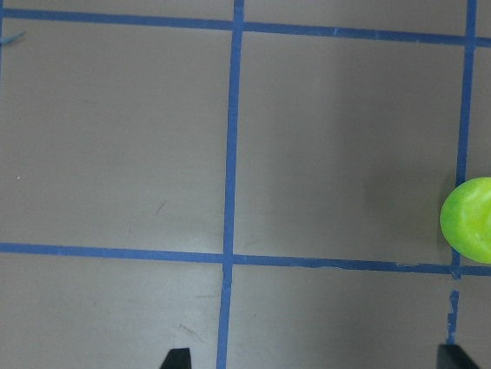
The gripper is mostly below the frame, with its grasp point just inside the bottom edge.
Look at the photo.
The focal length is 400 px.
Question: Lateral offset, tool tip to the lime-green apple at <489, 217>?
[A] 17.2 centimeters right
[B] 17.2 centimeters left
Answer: [A]

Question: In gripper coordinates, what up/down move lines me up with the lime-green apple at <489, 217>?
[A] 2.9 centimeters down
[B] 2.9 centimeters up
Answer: [B]

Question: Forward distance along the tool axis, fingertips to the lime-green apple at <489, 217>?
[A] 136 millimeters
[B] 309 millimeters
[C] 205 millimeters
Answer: [C]

